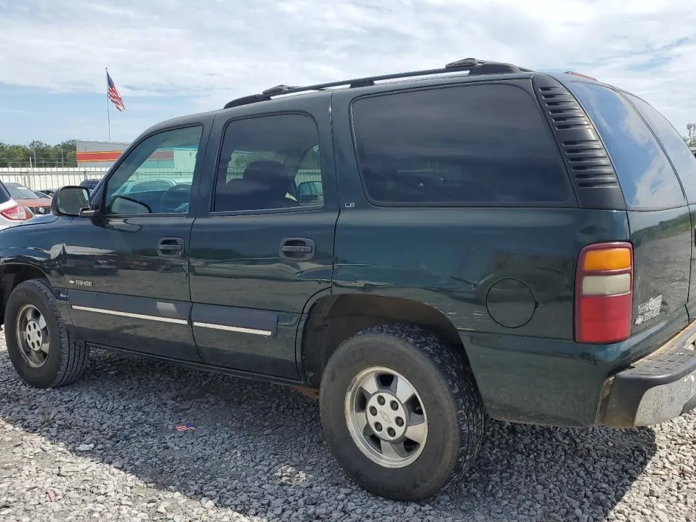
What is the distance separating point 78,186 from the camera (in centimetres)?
473

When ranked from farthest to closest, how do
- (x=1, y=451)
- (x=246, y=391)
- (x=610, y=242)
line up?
(x=246, y=391), (x=1, y=451), (x=610, y=242)

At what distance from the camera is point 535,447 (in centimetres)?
371

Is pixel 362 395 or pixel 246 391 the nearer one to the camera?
pixel 362 395

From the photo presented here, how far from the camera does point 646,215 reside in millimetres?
2738

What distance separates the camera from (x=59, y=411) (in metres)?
4.57

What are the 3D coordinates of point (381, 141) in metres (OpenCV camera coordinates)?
(0.16, -0.58, 3.24)

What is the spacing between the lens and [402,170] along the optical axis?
10.3 feet

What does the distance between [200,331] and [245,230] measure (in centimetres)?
69

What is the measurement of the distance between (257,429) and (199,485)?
0.75m

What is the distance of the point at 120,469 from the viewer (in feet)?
11.9

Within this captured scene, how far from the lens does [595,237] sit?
2536 mm

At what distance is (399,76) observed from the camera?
3.38 metres

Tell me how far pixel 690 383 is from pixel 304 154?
2.14 m

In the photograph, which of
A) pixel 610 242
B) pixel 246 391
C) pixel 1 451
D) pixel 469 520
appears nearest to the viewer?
pixel 610 242

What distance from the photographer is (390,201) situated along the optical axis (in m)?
3.13

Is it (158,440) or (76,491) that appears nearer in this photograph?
(76,491)

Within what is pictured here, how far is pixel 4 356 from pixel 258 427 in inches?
127

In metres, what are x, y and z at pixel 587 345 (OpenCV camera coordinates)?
(0.94, 0.33, 2.57)

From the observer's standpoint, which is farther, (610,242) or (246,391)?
(246,391)

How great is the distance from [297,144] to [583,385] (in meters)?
1.91

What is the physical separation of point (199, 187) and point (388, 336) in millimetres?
1593

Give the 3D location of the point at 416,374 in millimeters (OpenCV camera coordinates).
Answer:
(309, 510, 2965)
